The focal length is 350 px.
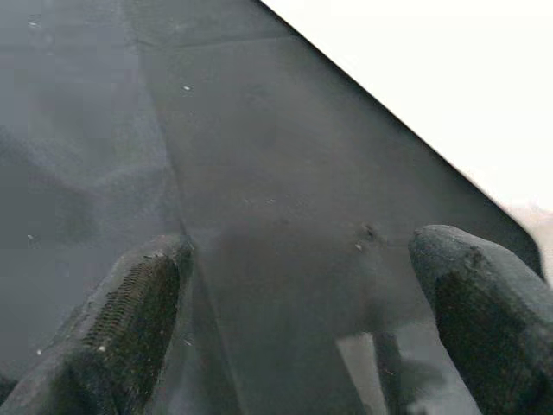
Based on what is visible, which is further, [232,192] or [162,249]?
[232,192]

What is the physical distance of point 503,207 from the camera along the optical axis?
0.151 metres

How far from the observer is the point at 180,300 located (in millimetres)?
97

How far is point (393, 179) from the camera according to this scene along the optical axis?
0.158 metres

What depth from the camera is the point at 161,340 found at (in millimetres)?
82

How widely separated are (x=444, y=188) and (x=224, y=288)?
11.6cm

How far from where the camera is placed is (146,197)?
0.139 meters

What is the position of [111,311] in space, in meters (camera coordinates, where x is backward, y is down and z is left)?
(-0.064, 0.019, 0.031)

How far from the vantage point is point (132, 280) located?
7.1 centimetres

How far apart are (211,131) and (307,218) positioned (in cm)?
6.6

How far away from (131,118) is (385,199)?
0.401 ft

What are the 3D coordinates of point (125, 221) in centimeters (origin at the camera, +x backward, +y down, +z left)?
(-13.4, 0.6, 5.9)

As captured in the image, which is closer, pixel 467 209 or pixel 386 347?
pixel 386 347

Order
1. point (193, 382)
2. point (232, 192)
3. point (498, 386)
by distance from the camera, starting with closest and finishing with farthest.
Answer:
point (498, 386) < point (193, 382) < point (232, 192)

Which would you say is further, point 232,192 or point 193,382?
point 232,192

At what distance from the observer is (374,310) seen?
0.408 feet

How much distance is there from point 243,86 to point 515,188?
0.450 feet

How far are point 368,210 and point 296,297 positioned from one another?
4.7cm

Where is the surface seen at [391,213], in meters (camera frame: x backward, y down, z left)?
(-0.147, 0.003, -0.047)

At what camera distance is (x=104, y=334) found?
0.063 m

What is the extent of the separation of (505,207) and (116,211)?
155 mm

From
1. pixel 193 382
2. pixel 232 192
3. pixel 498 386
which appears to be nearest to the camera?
pixel 498 386

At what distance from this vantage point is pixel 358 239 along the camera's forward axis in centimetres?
14.0
